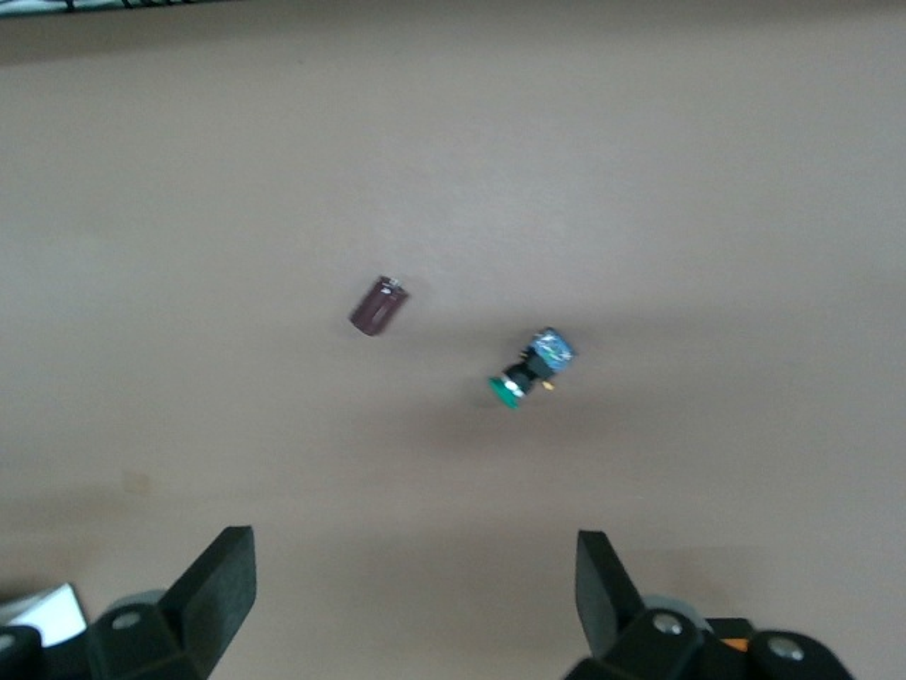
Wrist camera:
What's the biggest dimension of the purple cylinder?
~5.6 cm
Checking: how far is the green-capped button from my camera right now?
~49.7 cm
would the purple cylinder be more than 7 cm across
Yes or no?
no
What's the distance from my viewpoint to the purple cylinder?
~49.8 cm
